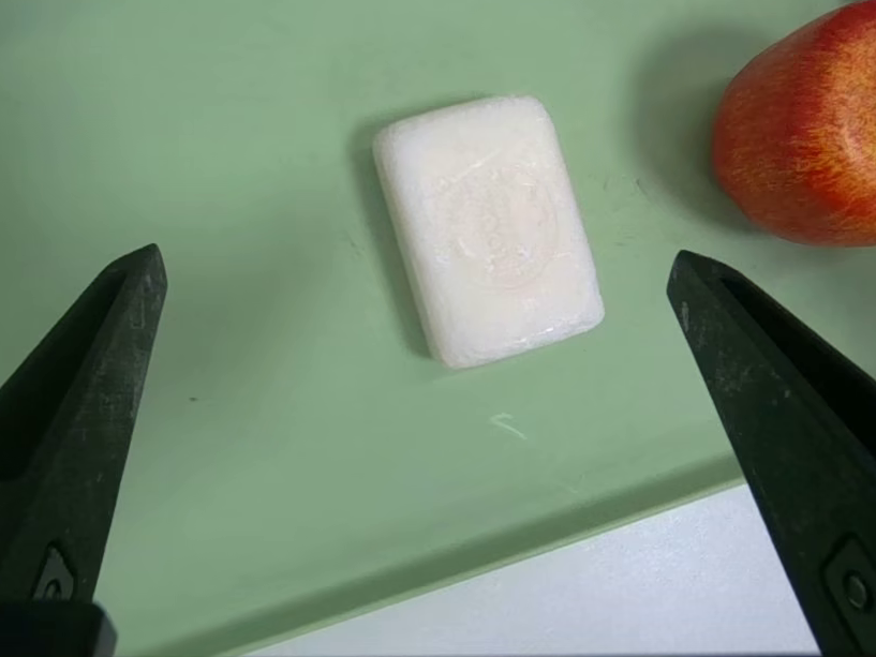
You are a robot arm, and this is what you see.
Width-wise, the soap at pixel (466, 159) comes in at 6.1 cm.
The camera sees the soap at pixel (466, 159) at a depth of 23.0 cm.
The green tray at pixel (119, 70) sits 25.0 cm from the camera.
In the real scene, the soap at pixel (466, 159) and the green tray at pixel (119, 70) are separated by 13.0 cm, point to point.
